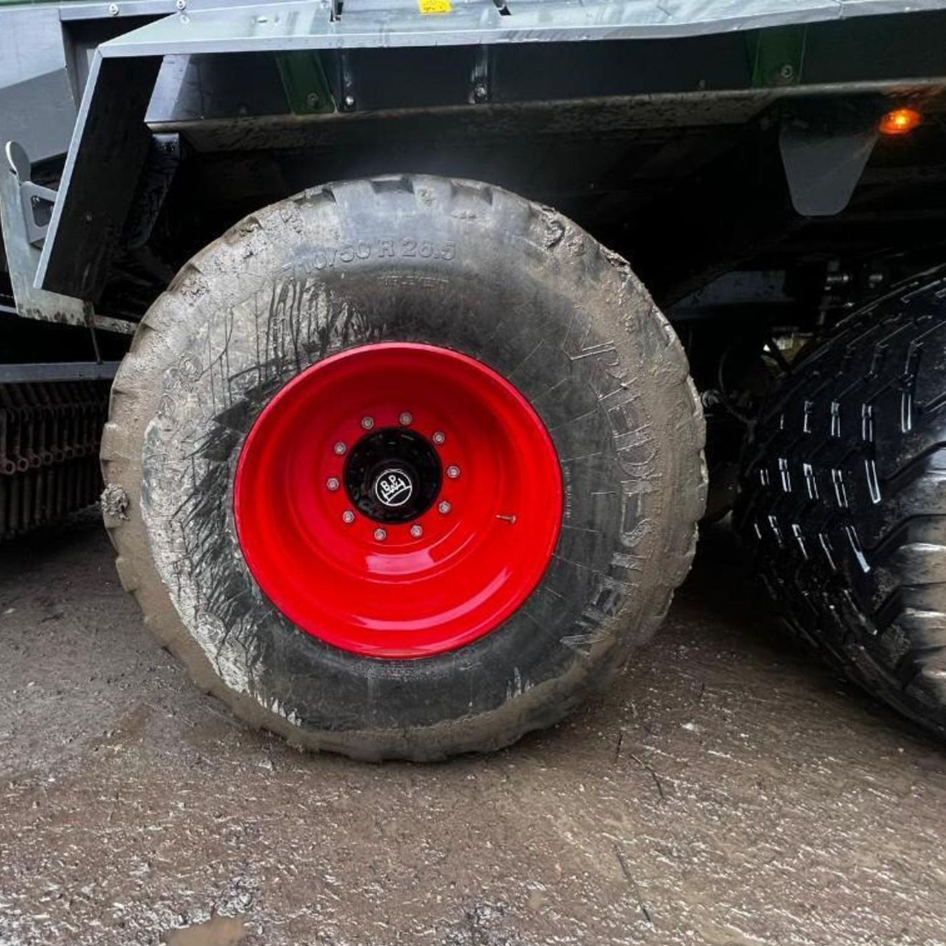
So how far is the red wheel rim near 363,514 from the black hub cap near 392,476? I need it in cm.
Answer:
12.5
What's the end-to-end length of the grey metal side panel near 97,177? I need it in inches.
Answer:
21.1
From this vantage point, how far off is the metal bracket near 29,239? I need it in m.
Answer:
1.640
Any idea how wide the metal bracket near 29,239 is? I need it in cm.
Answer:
9.7
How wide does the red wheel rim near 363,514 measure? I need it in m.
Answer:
0.749
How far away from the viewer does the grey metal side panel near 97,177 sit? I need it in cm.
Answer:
165.6
